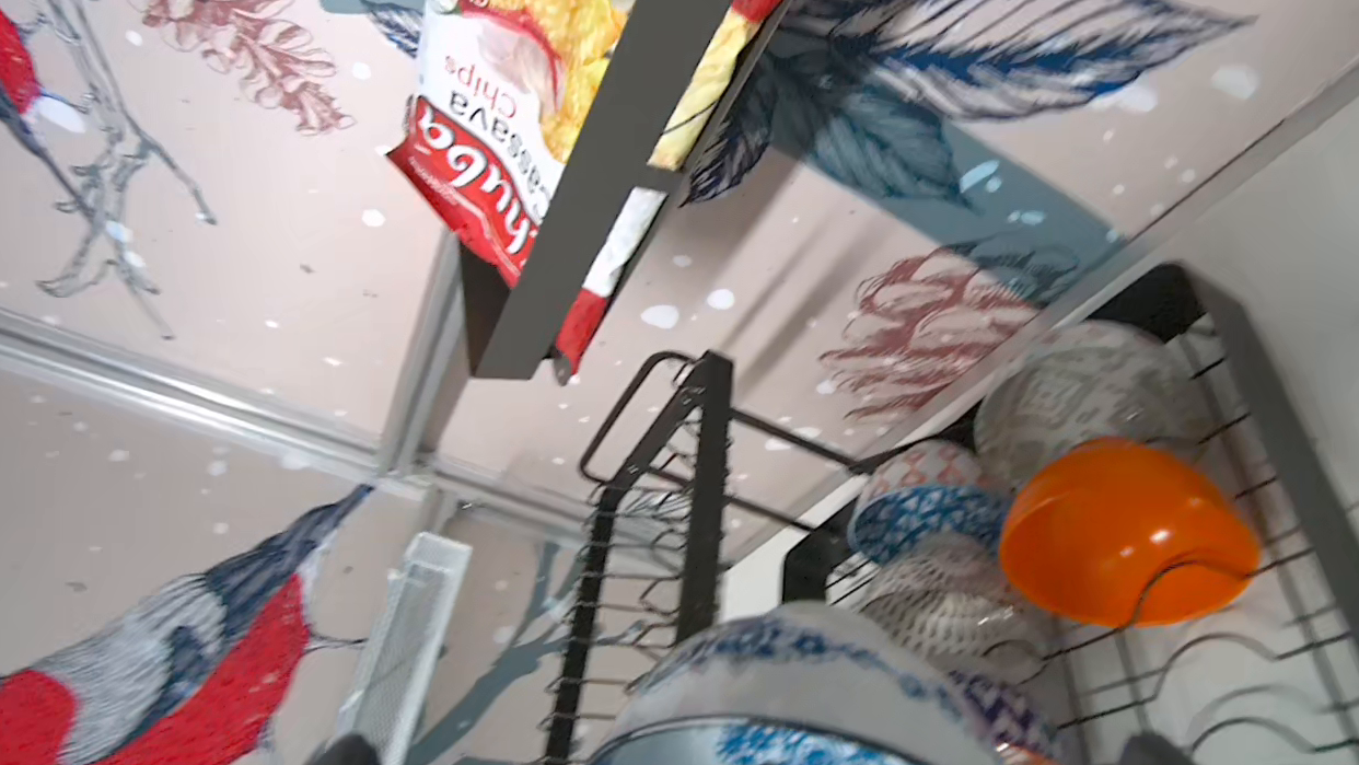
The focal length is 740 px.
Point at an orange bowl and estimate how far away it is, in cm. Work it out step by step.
Pixel: (1123, 525)
Edges: (1017, 499), (1248, 580)
Size in the image = √((1248 − 1017)² + (580 − 499)²) = 245 px
Real size ≈ 11.4 cm
Depth = focal length × real size / size in the image = 740 × 11.4 / 245 = 34.4 cm
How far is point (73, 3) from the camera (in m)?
0.49
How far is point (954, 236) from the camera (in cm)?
57.3
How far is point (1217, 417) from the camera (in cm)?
39.1
